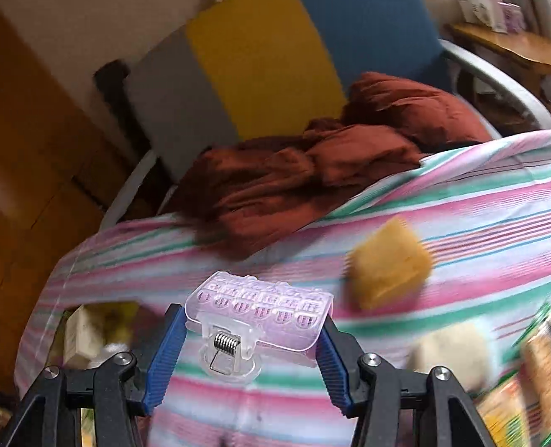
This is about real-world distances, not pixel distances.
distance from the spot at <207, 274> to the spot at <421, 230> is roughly 25.8 cm
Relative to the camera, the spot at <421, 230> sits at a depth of 23.4 cm.
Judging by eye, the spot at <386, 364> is 7.0 cm from the camera.
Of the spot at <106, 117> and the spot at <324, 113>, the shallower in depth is the spot at <324, 113>.
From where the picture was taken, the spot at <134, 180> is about 84.4 cm away.
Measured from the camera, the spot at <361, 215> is 27.8 cm away.
